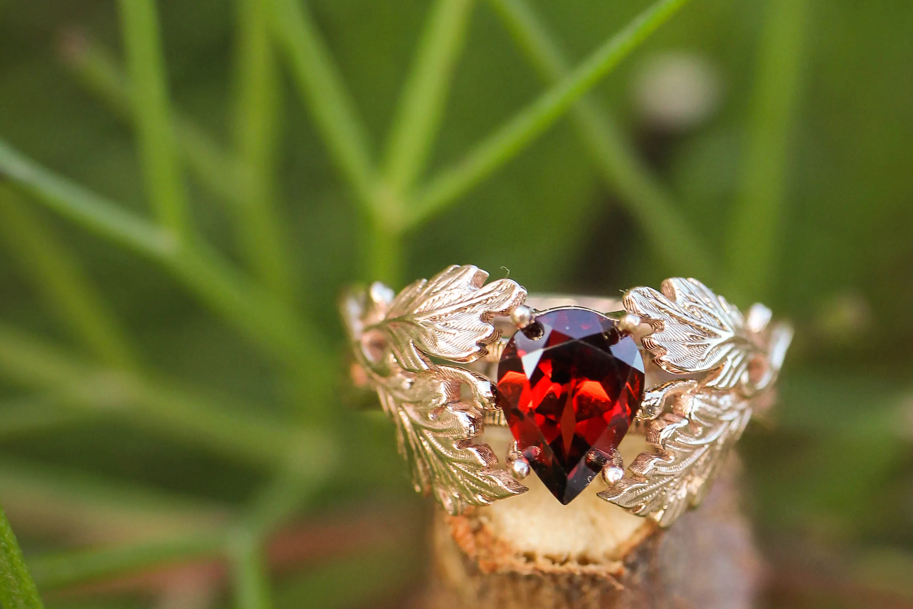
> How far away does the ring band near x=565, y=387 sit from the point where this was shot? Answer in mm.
73 millimeters.
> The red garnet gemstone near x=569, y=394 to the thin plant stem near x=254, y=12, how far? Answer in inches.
1.6 inches.
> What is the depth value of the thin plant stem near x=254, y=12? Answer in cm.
10.1 centimeters.
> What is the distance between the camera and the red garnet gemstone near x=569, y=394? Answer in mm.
73 millimeters.
